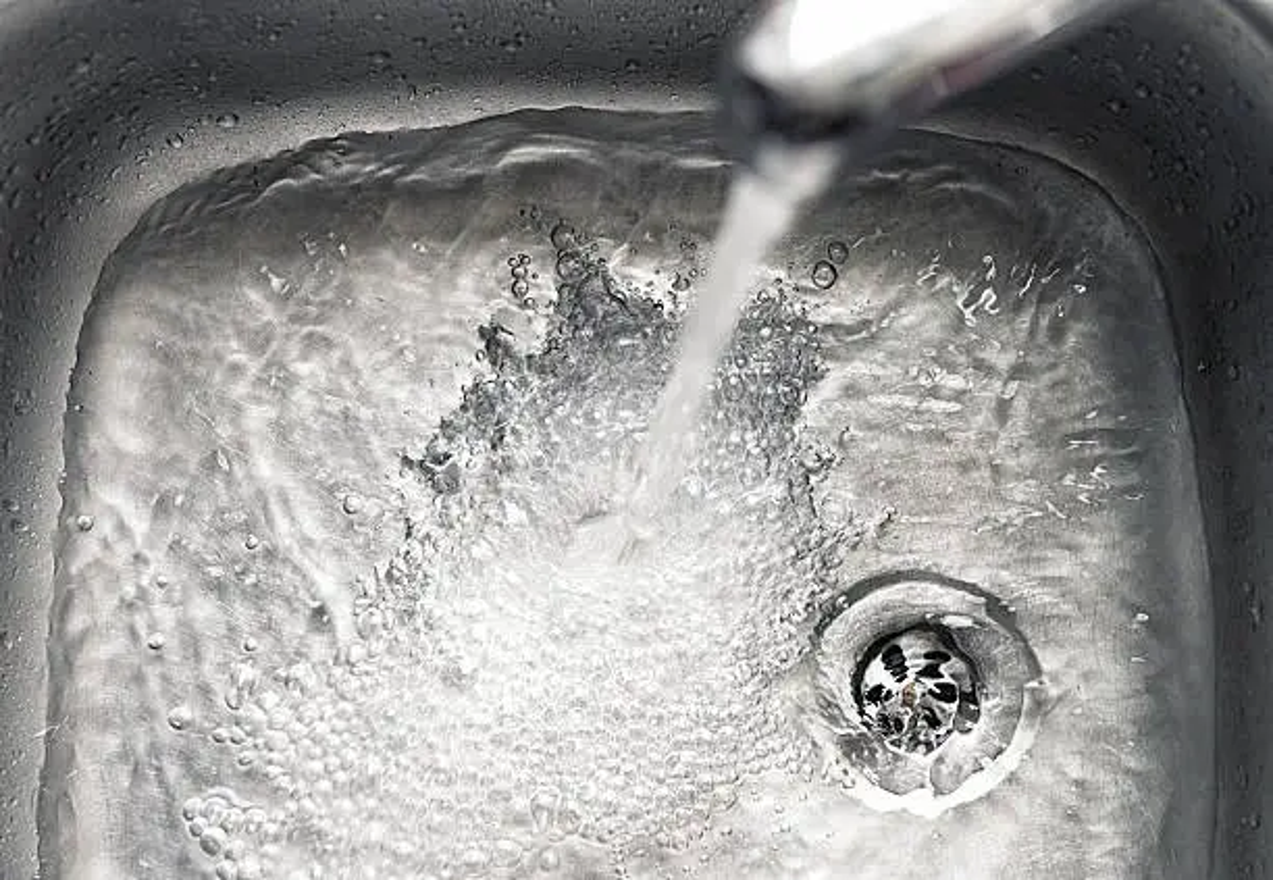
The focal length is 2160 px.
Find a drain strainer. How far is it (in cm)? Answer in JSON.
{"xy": [922, 691], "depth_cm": 73.7}
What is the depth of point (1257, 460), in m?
0.713
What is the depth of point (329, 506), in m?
0.734
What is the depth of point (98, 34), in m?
0.699
